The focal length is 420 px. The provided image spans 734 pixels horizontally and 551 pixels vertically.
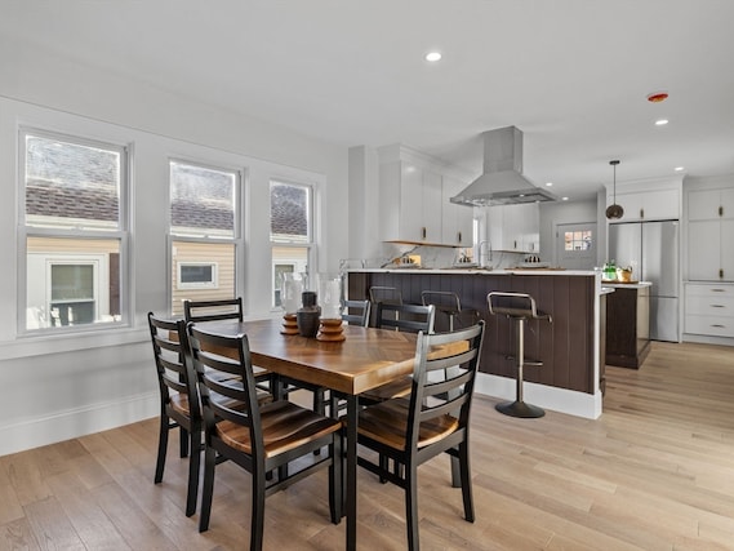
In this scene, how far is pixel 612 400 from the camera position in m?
3.63

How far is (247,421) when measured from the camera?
156 centimetres

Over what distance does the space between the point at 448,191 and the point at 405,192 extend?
102 cm

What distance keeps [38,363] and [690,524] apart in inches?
147

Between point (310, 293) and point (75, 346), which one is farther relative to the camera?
point (75, 346)

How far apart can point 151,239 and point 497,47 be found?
112 inches

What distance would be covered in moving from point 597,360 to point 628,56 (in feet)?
7.11

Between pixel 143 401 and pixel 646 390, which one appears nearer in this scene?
pixel 143 401

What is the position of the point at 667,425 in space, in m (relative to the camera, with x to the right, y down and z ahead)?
(2.19, 1.09, 3.09)

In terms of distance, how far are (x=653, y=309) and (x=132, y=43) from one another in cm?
729

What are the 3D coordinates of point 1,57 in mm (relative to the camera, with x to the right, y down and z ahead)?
(-2251, -1342, 2526)

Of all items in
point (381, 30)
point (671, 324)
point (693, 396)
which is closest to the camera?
point (381, 30)

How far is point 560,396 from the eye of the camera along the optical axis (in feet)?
11.0

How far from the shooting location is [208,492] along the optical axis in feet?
5.86

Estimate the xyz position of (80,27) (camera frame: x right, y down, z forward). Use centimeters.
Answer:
(-170, -147, 244)

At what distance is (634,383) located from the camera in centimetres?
415

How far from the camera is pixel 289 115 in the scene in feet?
12.7

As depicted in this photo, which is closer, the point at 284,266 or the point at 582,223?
the point at 284,266

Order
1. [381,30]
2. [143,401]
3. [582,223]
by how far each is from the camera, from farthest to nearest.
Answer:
[582,223]
[143,401]
[381,30]

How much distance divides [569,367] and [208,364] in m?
2.84

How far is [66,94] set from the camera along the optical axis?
2.79 m

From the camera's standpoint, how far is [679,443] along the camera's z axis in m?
2.78

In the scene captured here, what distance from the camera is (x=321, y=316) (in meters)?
2.17
